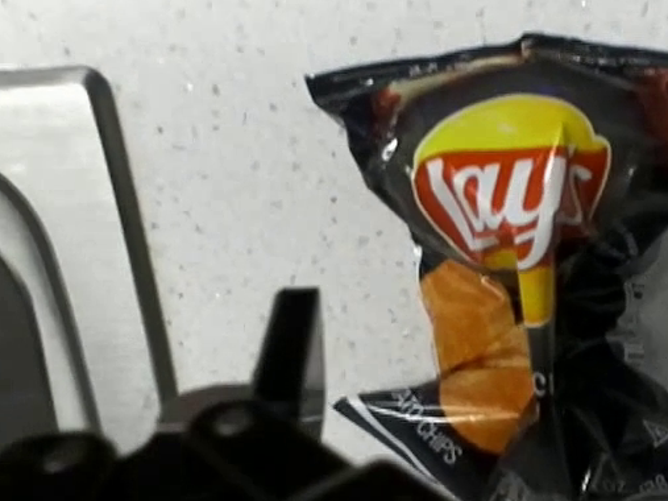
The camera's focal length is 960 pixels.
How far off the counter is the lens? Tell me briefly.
The camera is at 0.305 m.
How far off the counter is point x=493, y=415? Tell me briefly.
It's 0.046 m up.
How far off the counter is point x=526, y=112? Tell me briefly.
It's 0.056 m up.
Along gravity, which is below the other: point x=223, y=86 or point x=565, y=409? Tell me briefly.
Point x=223, y=86 is lower.
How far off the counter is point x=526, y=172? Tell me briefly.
It's 0.064 m up.
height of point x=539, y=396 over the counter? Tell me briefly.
Its height is 0.054 m.
